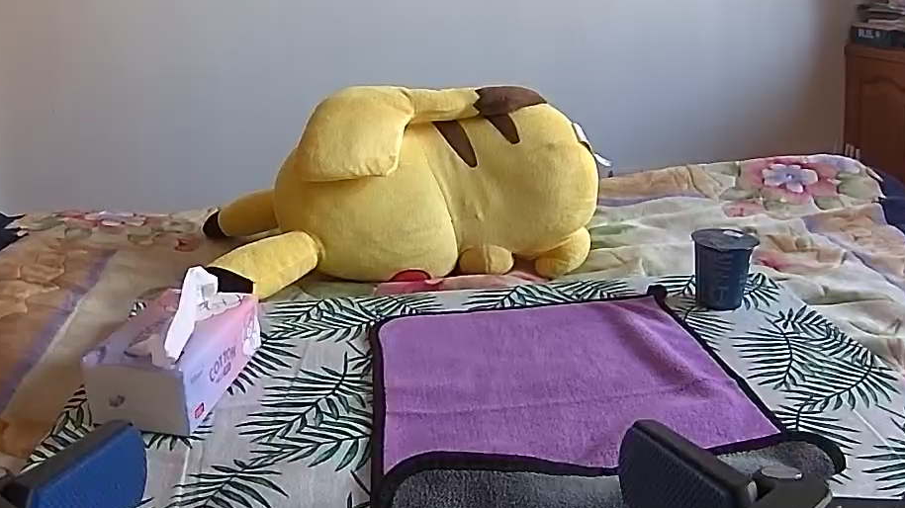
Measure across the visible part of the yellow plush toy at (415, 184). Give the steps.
True size: about 46.2 cm
Opposite edges: (242, 197), (596, 171)
Size in pixels = sqrt((596 - 242)^2 + (197 - 171)^2) = 355 px
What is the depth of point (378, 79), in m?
1.81
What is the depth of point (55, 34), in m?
1.75
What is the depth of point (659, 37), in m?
1.77
